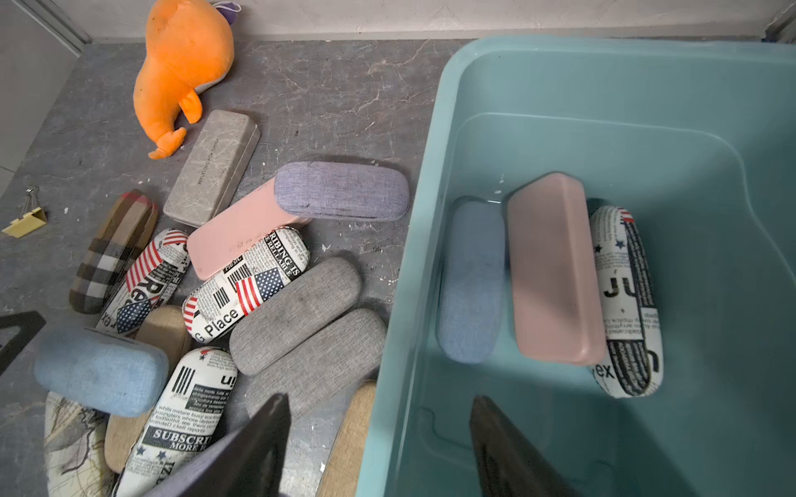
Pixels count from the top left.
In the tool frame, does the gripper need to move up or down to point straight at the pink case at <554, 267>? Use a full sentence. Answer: In the gripper's frame, pointing straight at the pink case at <554, 267> requires the gripper to move down.
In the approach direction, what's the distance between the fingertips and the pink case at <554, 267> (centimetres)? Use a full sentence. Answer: For the fingertips to be even with the pink case at <554, 267>, the arm must advance 14.9 cm.
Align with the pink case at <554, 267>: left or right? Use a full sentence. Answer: Relative to my fingers, the pink case at <554, 267> is on my right.
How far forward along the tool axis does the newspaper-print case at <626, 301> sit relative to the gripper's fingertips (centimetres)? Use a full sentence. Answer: Only counting the approach direction, the newspaper-print case at <626, 301> is forward of the fingertip plane by 12.6 cm.
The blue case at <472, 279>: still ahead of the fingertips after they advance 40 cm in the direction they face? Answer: nope
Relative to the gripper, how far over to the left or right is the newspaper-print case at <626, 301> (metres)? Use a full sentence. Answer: Laterally, the newspaper-print case at <626, 301> lies away from the gripper tips by 0.199 m right.
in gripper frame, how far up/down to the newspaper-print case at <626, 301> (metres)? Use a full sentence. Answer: The up/down move of the end effector in its own frame that lines it up with the newspaper-print case at <626, 301> is 0.051 m down.
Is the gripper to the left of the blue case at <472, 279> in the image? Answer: yep
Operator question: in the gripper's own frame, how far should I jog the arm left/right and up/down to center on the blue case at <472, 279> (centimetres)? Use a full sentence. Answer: To center the blue case at <472, 279> on the tool axis, the gripper moves 8.7 cm right and 6.2 cm down.
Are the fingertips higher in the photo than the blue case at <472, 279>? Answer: Nope.
